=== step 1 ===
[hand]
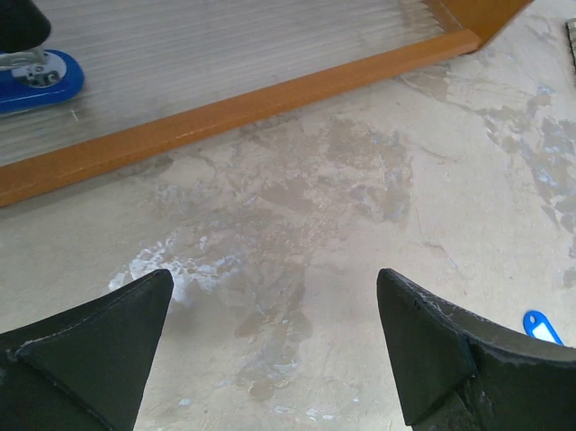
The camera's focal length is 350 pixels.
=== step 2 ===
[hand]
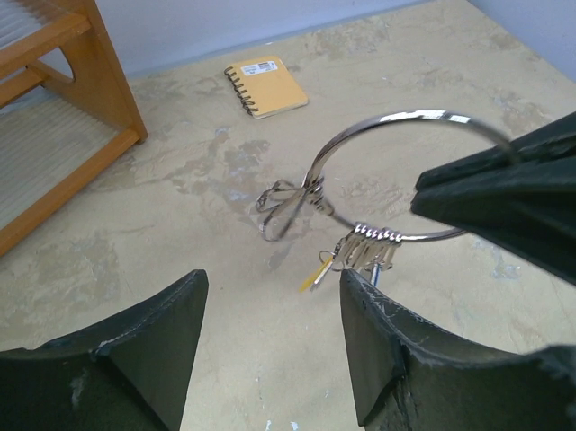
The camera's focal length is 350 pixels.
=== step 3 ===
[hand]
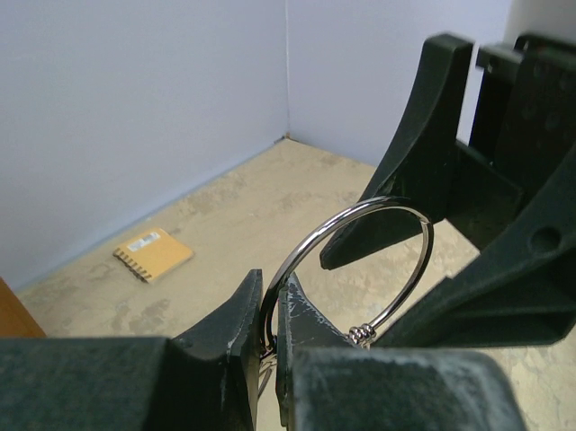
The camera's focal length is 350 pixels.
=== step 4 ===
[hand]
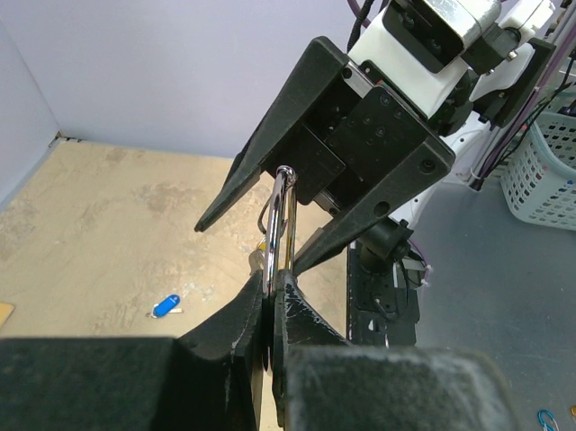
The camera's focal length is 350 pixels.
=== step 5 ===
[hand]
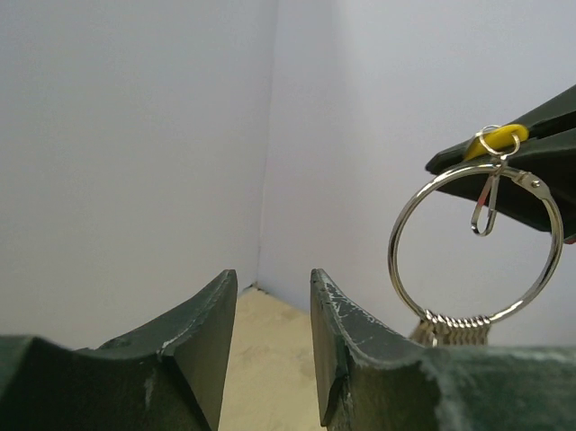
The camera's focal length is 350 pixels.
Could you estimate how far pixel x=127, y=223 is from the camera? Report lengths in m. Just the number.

0.676

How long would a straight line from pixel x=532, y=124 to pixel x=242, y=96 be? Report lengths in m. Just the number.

0.744

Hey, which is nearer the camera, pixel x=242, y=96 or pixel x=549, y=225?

pixel x=549, y=225

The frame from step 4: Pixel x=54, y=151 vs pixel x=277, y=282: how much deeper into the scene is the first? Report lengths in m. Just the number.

0.701

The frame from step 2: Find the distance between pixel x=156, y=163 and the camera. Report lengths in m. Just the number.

0.412

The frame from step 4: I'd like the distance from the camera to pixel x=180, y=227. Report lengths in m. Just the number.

0.709

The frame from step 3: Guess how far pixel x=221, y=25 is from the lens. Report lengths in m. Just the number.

0.649

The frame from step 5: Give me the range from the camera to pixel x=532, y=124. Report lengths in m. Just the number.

0.169

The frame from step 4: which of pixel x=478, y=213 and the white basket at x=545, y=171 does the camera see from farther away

pixel x=478, y=213

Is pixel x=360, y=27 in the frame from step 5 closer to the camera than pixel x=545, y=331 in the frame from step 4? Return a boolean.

False

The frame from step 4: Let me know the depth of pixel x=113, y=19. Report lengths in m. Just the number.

0.667

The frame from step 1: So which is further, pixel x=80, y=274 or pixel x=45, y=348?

pixel x=80, y=274

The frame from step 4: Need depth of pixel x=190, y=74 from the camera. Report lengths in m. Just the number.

0.738

